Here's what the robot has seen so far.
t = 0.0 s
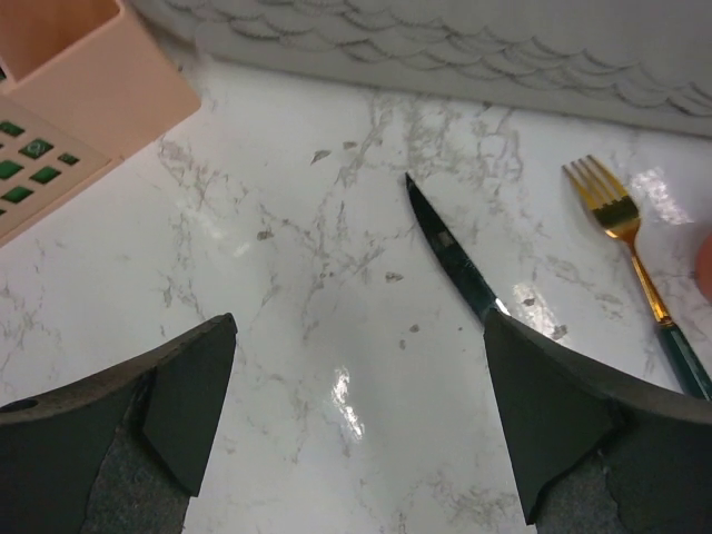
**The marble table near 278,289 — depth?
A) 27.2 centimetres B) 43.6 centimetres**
A

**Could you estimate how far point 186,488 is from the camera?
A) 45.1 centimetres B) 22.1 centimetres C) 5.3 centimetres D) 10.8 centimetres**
D

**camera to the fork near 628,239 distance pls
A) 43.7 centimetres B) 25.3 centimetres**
B

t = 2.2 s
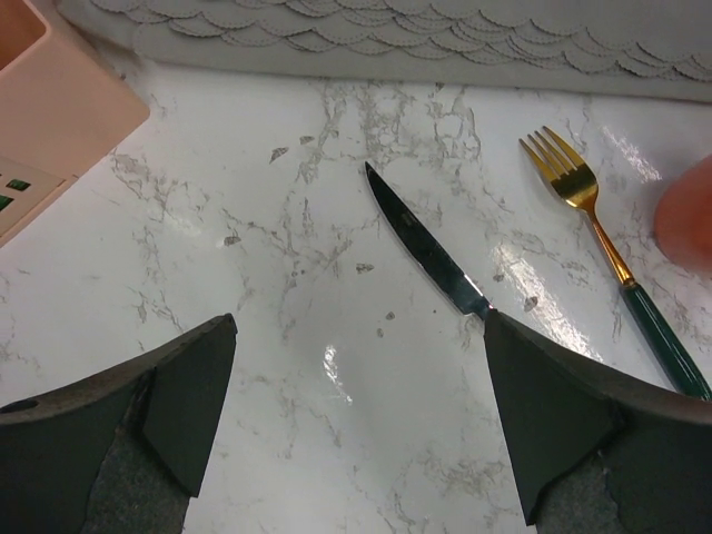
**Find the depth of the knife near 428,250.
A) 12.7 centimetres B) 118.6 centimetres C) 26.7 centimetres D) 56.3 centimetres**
C

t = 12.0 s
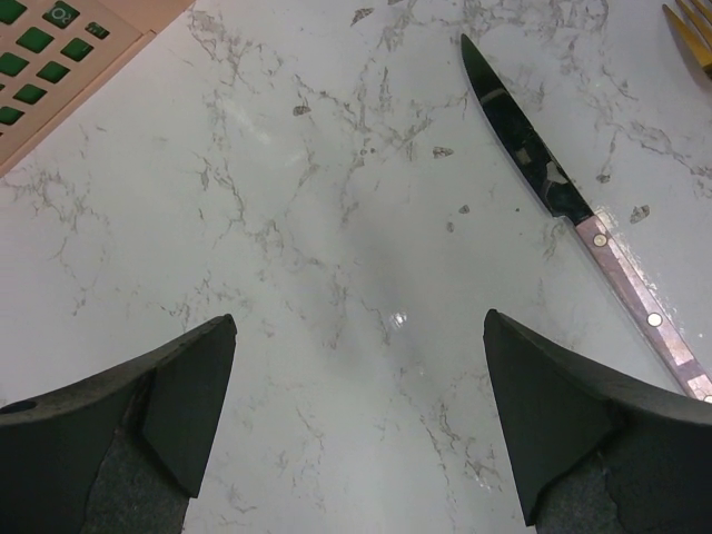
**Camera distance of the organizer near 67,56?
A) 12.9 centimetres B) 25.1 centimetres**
B

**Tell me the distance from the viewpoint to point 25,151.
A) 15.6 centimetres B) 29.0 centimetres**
B

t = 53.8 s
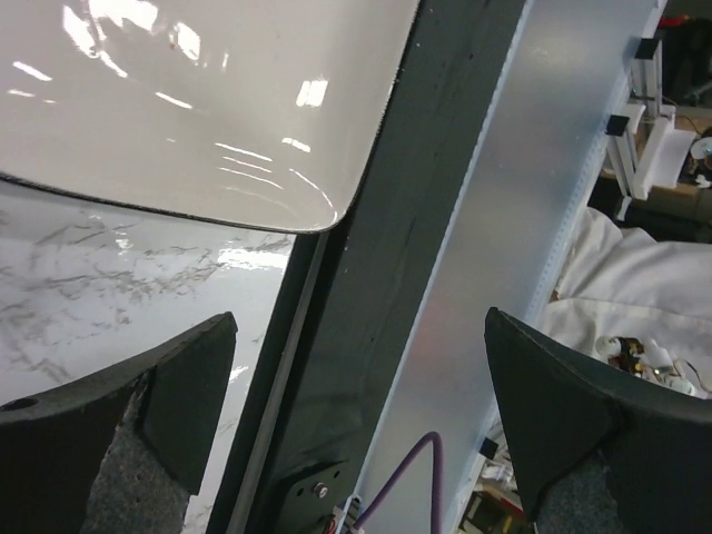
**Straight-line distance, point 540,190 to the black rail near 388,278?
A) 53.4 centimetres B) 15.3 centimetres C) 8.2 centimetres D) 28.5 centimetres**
D

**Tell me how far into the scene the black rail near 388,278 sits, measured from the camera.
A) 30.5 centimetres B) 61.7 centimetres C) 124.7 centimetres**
A

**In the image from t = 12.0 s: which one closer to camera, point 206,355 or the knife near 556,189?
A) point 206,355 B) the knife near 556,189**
A

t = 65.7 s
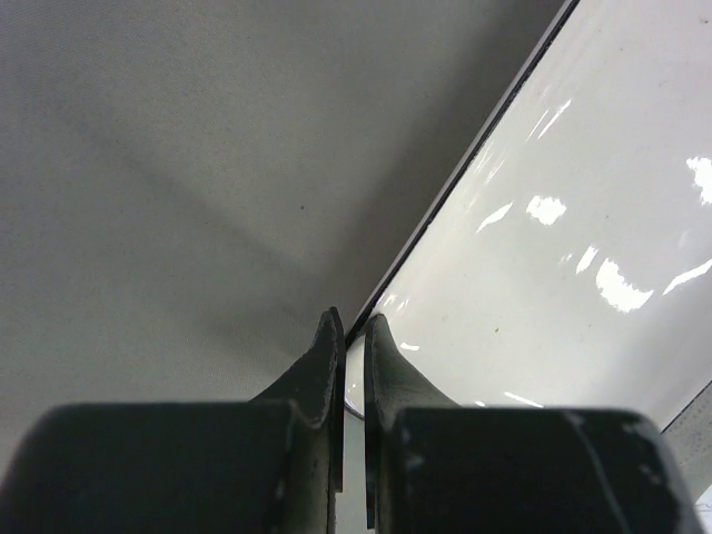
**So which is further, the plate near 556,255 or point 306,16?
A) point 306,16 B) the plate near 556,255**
B

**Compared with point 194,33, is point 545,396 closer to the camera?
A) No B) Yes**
A

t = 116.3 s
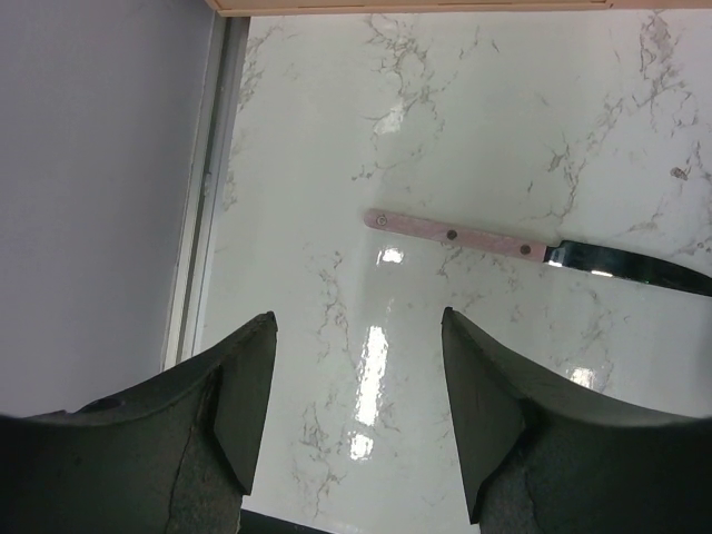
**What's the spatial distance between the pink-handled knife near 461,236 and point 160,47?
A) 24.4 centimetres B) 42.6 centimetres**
A

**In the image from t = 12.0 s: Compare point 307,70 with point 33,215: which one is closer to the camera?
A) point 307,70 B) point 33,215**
A

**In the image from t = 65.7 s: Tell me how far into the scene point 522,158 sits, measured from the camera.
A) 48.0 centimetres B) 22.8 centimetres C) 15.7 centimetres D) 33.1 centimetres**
C

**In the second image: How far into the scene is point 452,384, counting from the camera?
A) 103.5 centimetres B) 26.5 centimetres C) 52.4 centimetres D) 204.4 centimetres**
B

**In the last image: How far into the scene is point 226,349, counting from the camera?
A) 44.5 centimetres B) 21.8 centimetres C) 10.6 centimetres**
C

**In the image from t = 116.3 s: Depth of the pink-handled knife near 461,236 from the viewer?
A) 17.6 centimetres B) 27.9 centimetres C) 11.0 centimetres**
B

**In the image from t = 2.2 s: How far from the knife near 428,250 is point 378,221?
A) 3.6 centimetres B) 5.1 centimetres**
A

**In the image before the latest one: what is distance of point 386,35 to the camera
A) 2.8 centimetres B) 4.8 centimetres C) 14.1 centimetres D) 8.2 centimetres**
C

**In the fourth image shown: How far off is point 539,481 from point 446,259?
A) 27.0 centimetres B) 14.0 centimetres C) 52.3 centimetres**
A

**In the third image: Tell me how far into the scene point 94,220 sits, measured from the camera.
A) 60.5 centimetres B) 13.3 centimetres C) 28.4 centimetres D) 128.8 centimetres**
C

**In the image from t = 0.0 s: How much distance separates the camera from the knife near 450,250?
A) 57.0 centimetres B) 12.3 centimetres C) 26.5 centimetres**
C

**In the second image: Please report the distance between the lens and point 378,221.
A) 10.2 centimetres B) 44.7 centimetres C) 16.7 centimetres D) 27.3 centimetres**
D

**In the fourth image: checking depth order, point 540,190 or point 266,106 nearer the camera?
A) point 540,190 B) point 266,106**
B

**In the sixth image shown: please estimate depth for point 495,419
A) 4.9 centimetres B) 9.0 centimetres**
B

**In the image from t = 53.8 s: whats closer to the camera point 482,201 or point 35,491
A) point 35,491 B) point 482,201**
A

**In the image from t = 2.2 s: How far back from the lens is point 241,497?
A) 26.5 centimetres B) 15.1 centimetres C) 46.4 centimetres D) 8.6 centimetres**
A

